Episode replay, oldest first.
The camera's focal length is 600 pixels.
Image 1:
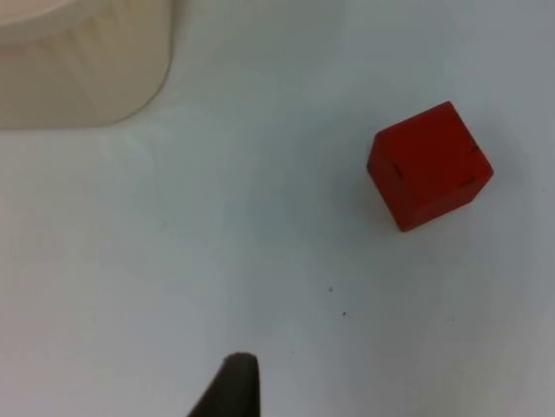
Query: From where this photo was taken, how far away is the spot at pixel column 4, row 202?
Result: 39.1 cm, roughly.
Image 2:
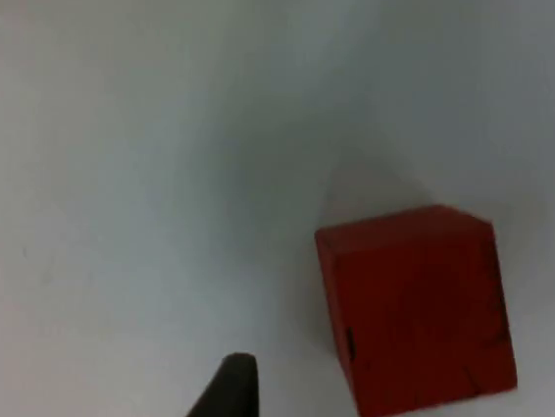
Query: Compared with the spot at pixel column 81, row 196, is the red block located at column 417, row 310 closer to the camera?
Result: Yes.
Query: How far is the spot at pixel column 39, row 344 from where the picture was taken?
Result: That's 22.1 cm.
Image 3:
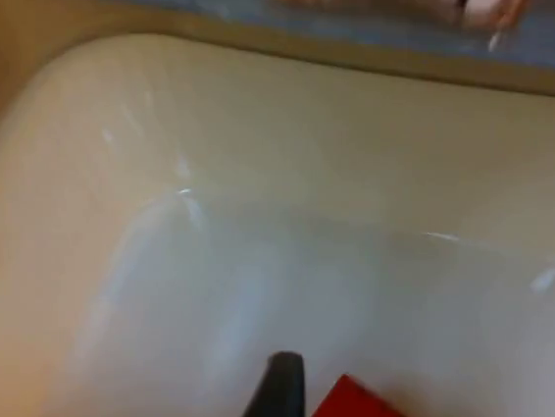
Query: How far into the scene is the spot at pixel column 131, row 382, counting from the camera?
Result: I'd say 33.3 cm.
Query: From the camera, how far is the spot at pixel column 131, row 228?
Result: 39.3 cm, roughly.
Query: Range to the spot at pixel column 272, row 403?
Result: Close to 9.2 cm.
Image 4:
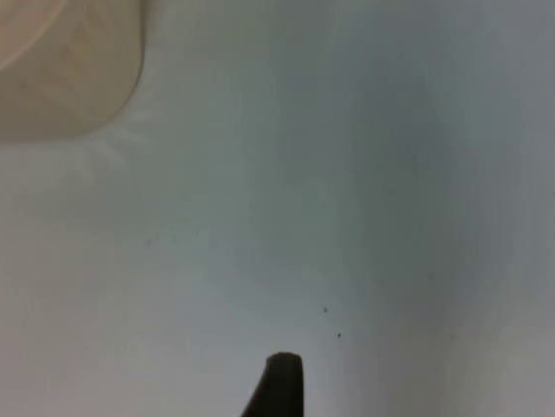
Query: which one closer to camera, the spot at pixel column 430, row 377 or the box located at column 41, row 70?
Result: It's the box located at column 41, row 70.
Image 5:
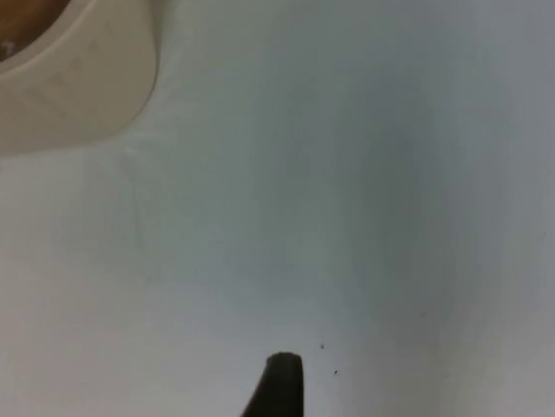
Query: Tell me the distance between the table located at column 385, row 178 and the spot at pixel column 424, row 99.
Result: Straight line: 5.8 cm.
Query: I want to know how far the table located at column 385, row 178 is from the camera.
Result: It's about 37.7 cm away.
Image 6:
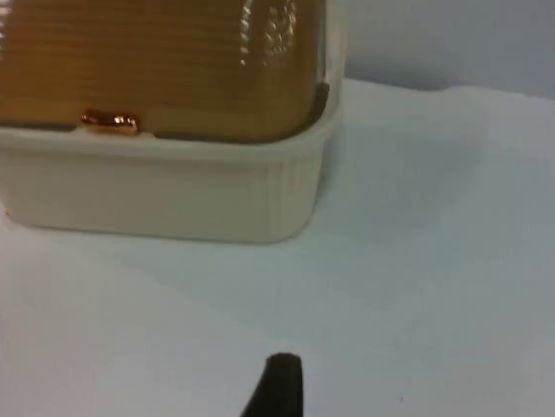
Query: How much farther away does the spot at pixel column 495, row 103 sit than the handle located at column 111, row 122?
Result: Approximately 27.2 cm.
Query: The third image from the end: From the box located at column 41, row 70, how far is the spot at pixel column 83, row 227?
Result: They're about 12.9 cm apart.
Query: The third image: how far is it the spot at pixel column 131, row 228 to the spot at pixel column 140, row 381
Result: It comes to 10.4 cm.
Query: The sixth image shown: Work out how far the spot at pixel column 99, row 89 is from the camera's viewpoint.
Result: 43.0 cm, roughly.
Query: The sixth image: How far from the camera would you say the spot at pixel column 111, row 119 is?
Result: 43.5 cm.
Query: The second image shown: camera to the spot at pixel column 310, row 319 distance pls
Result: Roughly 22.6 cm from the viewpoint.
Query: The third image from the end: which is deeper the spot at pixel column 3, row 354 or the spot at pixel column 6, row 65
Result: Probably the spot at pixel column 3, row 354.
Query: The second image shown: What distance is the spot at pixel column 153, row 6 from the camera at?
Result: 21.5 cm, roughly.
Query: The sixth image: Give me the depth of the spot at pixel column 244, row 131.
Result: I'd estimate 43.3 cm.
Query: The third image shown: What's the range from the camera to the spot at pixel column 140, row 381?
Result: The spot at pixel column 140, row 381 sits about 33.4 cm away.
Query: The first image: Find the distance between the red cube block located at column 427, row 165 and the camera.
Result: I'd say 33.4 cm.
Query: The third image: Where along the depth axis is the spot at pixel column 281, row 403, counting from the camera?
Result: About 9.2 cm.
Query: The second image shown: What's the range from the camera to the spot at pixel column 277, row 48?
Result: Around 21.8 cm.
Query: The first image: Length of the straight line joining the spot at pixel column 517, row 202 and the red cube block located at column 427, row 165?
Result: Somewhere around 8.6 cm.
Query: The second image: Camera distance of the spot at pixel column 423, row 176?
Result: Somewhere near 22.4 cm.
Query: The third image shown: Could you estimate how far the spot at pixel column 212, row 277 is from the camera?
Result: Roughly 36.7 cm from the viewpoint.
